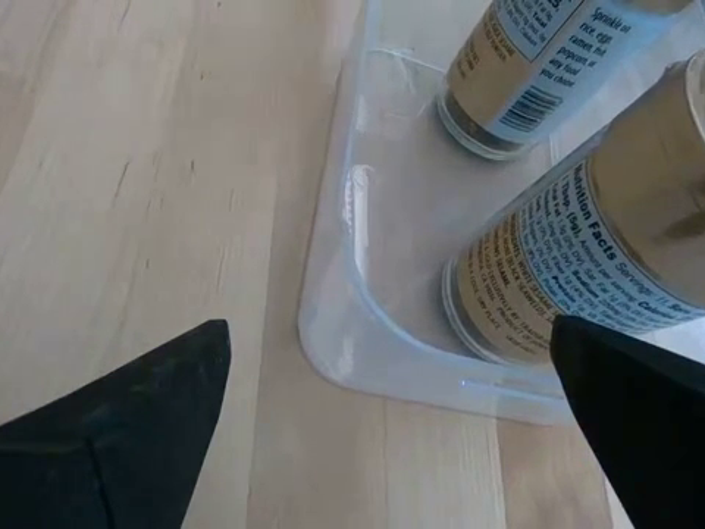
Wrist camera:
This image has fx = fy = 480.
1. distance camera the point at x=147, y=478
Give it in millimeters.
It's roughly 72 mm from the lens.
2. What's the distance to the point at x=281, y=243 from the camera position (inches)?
7.3 in, roughly.
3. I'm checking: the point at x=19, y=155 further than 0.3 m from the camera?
No.
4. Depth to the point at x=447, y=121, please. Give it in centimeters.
Estimated at 22.8 cm.
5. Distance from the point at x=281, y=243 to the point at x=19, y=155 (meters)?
About 0.098 m, straight-line.
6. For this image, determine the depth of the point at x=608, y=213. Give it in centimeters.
Around 12.4 cm.
